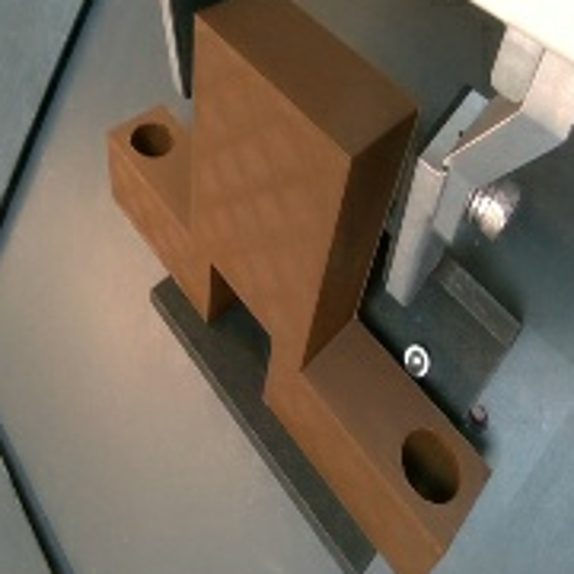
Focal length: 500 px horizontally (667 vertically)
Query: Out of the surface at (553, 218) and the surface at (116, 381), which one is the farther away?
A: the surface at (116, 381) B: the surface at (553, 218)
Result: A
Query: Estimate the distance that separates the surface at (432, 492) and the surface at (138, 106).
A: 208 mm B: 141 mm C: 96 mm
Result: A
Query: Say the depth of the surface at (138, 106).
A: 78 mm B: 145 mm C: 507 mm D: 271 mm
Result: D
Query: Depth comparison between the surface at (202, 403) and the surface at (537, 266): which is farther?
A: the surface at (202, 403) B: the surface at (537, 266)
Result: A
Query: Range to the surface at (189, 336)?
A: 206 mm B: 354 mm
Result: A
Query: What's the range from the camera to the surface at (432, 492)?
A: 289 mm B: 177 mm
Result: B
